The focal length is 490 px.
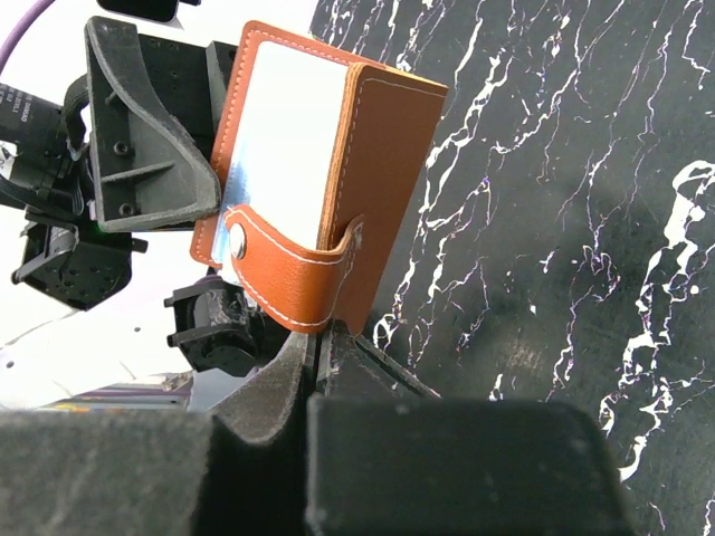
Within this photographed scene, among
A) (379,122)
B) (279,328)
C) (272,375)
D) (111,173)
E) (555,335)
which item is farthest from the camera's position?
(279,328)

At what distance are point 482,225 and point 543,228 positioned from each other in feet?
0.182

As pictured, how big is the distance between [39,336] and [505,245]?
424 mm

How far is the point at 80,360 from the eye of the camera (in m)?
0.452

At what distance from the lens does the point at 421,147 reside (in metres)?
0.160

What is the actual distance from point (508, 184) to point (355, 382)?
323 mm

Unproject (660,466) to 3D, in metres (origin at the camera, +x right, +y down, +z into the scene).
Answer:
(0.166, 0.108, 0.264)

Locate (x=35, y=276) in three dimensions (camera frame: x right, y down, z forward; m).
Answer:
(-0.225, 0.006, 0.331)

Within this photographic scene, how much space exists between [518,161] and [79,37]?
57.3 cm

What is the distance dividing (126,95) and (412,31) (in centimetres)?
38.1

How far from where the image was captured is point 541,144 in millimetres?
364

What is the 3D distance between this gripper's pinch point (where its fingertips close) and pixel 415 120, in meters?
0.072

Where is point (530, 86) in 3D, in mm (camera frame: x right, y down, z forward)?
(135, -142, 382)

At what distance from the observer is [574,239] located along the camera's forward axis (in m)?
0.329

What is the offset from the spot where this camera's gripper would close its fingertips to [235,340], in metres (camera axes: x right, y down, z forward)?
(-0.107, 0.051, 0.317)

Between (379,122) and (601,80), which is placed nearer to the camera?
(379,122)

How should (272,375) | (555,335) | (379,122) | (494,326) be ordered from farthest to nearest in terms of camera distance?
(494,326)
(555,335)
(379,122)
(272,375)

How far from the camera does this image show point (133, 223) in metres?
0.218

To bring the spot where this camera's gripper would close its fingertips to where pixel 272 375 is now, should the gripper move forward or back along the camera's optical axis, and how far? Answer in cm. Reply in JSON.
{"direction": "back", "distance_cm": 5.3}

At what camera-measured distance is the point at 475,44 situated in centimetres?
43.7

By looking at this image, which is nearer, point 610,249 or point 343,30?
point 610,249

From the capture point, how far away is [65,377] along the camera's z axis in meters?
0.447

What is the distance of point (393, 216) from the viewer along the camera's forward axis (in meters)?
0.167

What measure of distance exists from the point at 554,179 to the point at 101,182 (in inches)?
11.47

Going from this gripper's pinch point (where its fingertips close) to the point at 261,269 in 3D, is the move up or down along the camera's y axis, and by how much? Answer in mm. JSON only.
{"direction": "up", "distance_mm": 19}

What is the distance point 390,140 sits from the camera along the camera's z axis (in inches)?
5.97

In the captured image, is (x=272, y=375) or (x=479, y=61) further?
(x=479, y=61)
